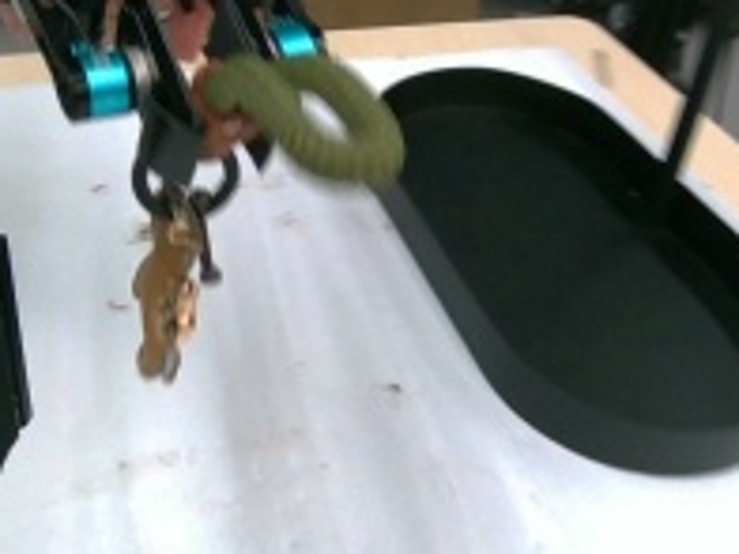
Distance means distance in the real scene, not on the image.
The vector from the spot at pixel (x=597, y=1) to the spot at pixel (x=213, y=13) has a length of 174 centimetres.
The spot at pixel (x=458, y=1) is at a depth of 212 centimetres.
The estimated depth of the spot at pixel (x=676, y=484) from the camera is 34 centimetres.
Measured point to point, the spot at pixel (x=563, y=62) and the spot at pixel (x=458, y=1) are 159 centimetres apart.
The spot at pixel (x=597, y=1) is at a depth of 176 centimetres.
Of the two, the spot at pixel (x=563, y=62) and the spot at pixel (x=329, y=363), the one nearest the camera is the spot at pixel (x=329, y=363).
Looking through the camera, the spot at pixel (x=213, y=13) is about 20 centimetres away.
